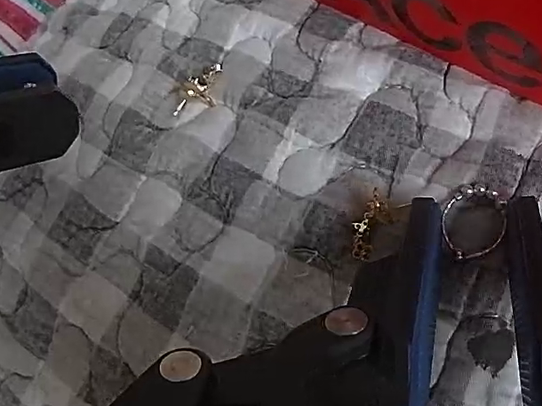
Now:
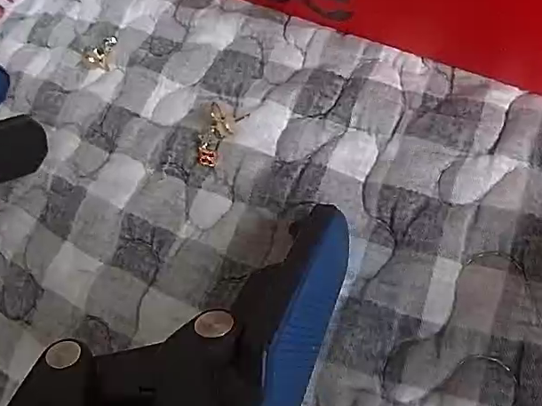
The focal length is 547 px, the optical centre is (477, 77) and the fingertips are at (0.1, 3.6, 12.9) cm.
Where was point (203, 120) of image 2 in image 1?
[354, 200]
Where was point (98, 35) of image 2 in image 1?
[196, 58]
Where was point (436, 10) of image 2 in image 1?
out of view
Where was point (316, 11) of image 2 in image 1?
[493, 71]
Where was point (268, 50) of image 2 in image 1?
[427, 109]
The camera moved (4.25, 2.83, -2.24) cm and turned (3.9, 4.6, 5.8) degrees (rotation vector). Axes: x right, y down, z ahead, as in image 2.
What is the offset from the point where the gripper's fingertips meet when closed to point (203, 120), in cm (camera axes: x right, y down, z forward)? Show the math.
In image 1: (354, 200)
Lens distortion: noticeable, but triangulation still works here
Corrected for the turn = (354, 200) rotated by (-3.9, -4.6, -5.8) degrees = (320, 257)
Disparity in y = 257 - 120 = 137 px
Pixels from centre = 257 - 77 = 180 px
Depth = (focal length * move down - pixels from centre * move ahead) / disparity = (547 * 2.83 - 180 * (-2.24)) / 137 = (1548.01 - (-403.2)) / 137 = 1951.21 / 137 = 14.2 cm
Right of the camera ≈ -7.8 cm
Down from the camera ≈ 1.3 cm
From the fingertips = (right, down, depth) - fingertips = (-7.8, 1.3, 14.2) - (0.1, 3.6, 12.9) = (-7.9, -2.3, 1.3) cm
Between the fingers? no
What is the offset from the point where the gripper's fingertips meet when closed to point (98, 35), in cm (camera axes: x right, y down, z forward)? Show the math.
In image 1: (196, 58)
Lens distortion: too large to triangulate
Depth by eye ≈ 16.6 cm
Right of the camera ≈ -14.0 cm
Down from the camera ≈ -1.5 cm
From the fingertips = (right, down, depth) - fingertips = (-14.0, -1.5, 16.6) - (0.1, 3.6, 12.9) = (-14.1, -5.1, 3.7) cm
Between the fingers? no
